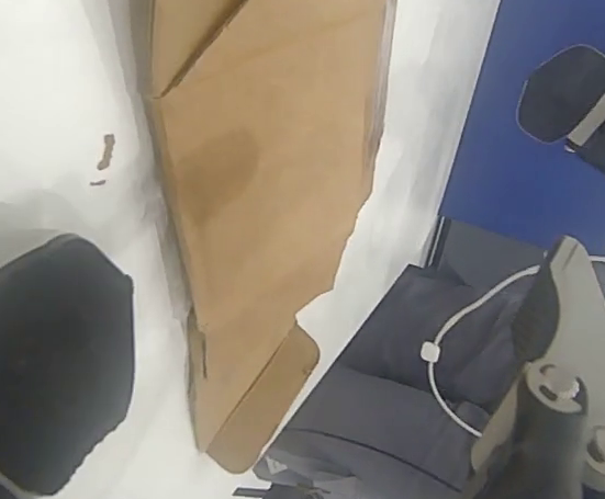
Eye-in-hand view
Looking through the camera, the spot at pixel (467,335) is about 866 millimetres away.
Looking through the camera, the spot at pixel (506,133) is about 581 millimetres away.
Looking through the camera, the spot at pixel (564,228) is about 626 millimetres away.
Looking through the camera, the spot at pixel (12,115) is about 102 millimetres away.
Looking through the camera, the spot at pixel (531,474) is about 75 millimetres away.
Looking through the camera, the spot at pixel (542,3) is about 521 millimetres away.
